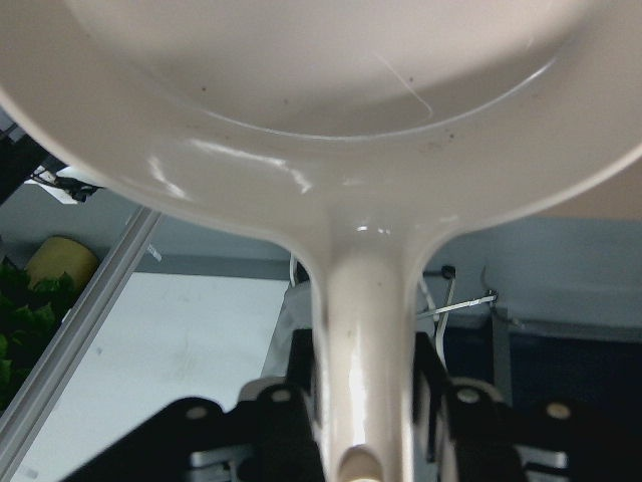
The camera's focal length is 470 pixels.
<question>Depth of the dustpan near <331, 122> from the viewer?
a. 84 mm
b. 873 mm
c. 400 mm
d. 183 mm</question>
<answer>d. 183 mm</answer>
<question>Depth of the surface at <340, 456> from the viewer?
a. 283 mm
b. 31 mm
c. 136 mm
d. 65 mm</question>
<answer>c. 136 mm</answer>
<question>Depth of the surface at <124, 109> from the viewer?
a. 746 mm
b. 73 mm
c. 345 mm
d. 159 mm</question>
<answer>d. 159 mm</answer>
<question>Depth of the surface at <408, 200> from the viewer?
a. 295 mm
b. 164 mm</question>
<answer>b. 164 mm</answer>
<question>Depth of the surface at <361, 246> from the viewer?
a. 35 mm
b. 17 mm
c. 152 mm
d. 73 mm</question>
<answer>c. 152 mm</answer>
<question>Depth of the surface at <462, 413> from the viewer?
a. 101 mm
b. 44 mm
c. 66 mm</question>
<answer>a. 101 mm</answer>
